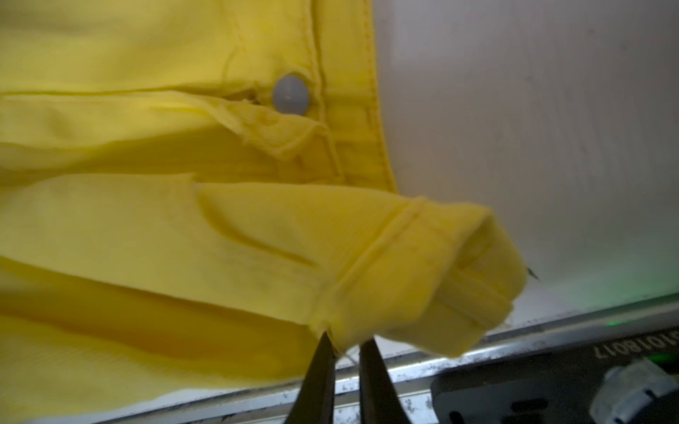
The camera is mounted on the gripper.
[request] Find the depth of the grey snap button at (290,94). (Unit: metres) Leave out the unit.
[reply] 0.105
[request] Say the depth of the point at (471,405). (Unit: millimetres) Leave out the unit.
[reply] 124
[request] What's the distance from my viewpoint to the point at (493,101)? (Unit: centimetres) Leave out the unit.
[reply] 10.0
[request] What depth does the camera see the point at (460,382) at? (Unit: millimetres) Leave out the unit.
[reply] 124
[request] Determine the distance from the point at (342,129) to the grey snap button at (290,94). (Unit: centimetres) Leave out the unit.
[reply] 2.7
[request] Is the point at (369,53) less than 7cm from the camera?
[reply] nope
